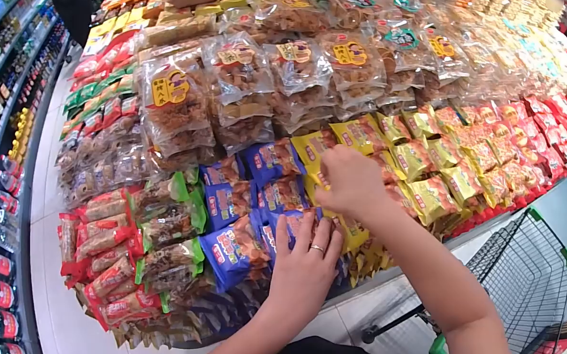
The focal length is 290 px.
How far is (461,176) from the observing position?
0.48 metres

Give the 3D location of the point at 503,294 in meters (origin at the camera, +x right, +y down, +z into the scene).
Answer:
(1.005, 0.530, 0.990)

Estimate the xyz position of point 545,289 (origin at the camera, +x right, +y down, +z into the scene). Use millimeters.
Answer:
(1141, 475, 831)

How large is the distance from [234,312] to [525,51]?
102.6cm

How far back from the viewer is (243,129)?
0.51m

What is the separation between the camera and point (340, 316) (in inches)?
54.74

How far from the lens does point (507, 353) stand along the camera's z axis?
233 millimetres

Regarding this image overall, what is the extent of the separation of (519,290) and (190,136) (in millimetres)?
1475

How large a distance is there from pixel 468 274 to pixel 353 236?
0.18 metres

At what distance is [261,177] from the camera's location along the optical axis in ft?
1.56

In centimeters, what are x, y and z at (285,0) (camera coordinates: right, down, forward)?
(-1.2, -35.1, 50.7)

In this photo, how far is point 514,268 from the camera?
101.6cm

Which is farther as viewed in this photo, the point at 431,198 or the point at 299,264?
the point at 431,198

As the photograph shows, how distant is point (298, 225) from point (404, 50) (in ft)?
1.21

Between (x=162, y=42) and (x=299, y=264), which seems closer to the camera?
(x=299, y=264)

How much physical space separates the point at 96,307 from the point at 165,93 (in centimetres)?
35.0

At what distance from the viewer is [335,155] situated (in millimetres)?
421

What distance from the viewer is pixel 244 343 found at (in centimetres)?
33.2

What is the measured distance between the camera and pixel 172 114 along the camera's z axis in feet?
1.28

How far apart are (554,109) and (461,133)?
0.59 metres
